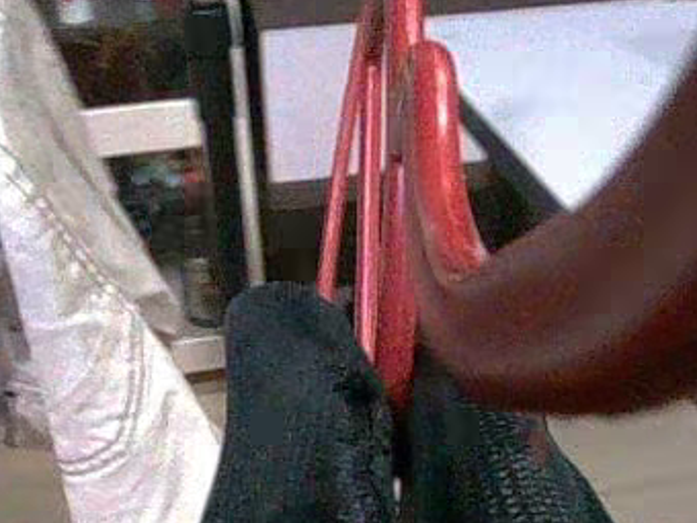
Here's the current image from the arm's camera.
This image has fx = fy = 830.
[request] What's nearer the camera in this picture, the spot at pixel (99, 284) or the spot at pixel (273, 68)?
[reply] The spot at pixel (99, 284) is the nearer one.
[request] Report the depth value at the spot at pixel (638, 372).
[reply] I'd estimate 0.053 meters.
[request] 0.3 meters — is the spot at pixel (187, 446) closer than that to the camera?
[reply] Nope.
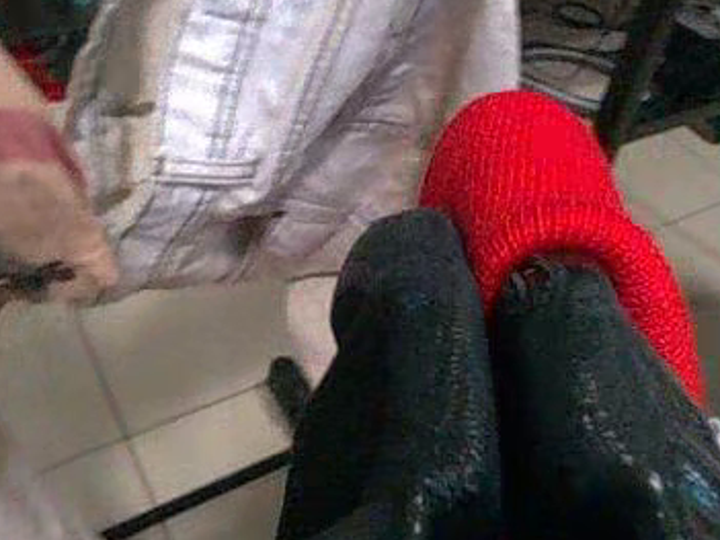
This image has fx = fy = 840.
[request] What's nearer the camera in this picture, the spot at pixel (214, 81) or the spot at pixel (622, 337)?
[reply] The spot at pixel (622, 337) is the nearer one.
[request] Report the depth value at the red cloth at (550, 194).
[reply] I'd estimate 0.081 meters.
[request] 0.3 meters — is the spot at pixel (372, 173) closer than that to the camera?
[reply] Nope.
